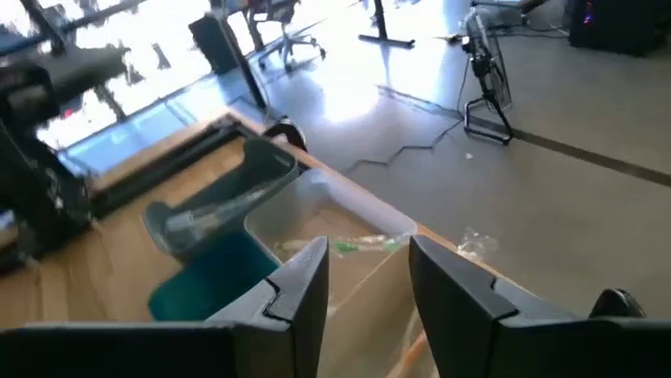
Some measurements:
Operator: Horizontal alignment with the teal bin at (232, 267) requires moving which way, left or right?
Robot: To reach the teal bin at (232, 267), the hand has to go left.
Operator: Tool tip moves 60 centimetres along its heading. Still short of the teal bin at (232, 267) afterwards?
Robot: No
